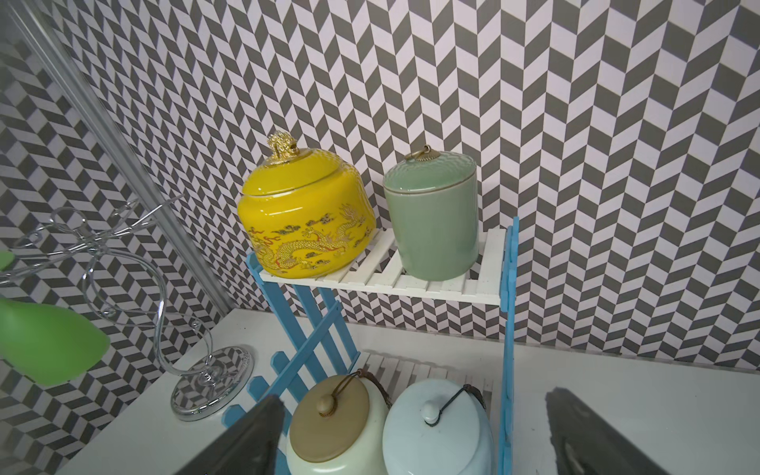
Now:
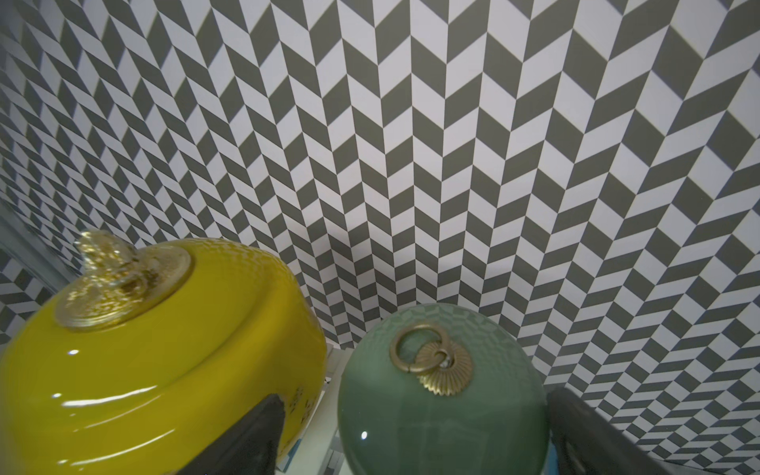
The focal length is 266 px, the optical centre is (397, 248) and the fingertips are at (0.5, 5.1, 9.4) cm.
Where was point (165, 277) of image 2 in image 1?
[302, 152]
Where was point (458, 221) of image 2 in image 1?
[455, 117]
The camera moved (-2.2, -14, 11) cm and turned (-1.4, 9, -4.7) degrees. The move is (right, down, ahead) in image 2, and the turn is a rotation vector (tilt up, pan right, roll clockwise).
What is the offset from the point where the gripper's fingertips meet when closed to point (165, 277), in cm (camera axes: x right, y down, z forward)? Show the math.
In image 1: (302, 152)
Lens distortion: small, but non-square pixels can throw off triangulation
Depth ≈ 12.4 cm
Right of the camera = (x - centre x) * depth / focal length = (165 - 397) * 12.4 / 266 = -10.8 cm
Down from the camera = (y - centre y) * depth / focal length = (277 - 248) * 12.4 / 266 = 1.4 cm
From the fingertips = (right, down, depth) - fingertips = (-10.8, 1.4, 12.4) - (0.5, 5.1, 9.4) = (-11.3, -3.7, 3.0) cm
Would the fingertips close on that exact spot? no
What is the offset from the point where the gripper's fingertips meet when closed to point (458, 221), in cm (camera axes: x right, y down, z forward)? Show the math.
In image 1: (455, 117)
Lens distortion: small, but non-square pixels can throw off triangulation
Depth ≈ 24.0 cm
Right of the camera ≈ 5.5 cm
Down from the camera ≈ -2.2 cm
From the fingertips = (right, down, depth) - fingertips = (5.5, -2.2, 24.0) - (0.5, 5.1, 9.4) = (5.0, -7.3, 14.6) cm
Would the fingertips close on that exact spot? no
